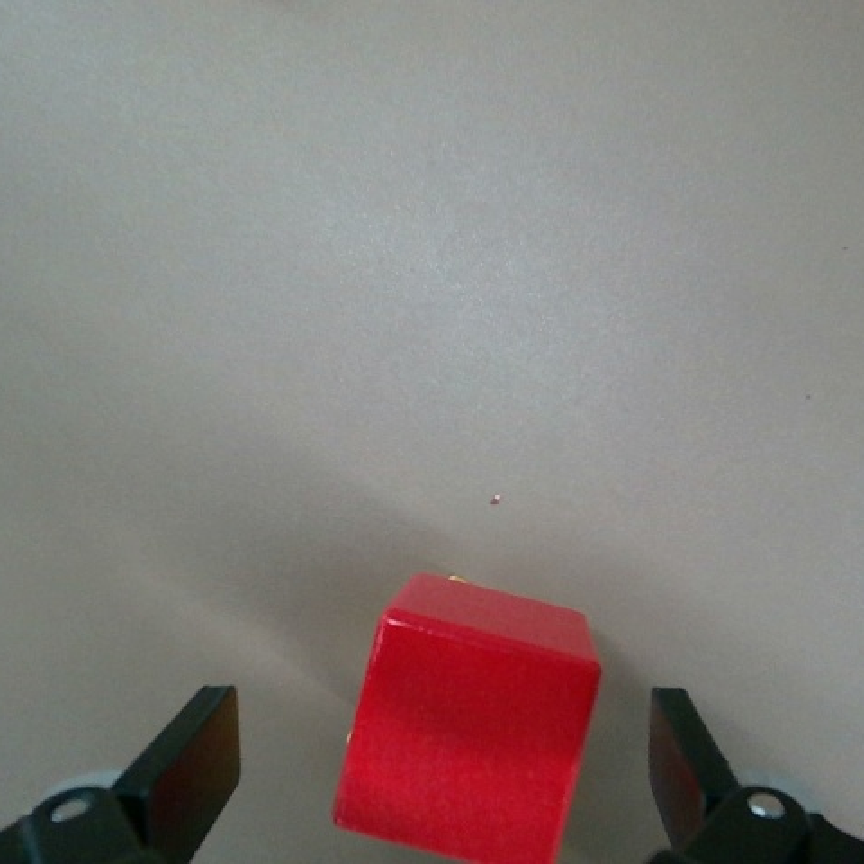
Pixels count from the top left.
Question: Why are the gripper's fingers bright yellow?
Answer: The gripper's fingers are actually black, not bright yellow.

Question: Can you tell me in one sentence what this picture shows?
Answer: A shiny red block sits on a plain grey surface between the two dark fingers of a gripper.

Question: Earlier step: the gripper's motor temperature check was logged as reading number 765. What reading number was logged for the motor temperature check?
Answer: Reading number 765

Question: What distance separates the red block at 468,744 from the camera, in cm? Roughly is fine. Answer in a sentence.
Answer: Its depth is about 16 centimeters.

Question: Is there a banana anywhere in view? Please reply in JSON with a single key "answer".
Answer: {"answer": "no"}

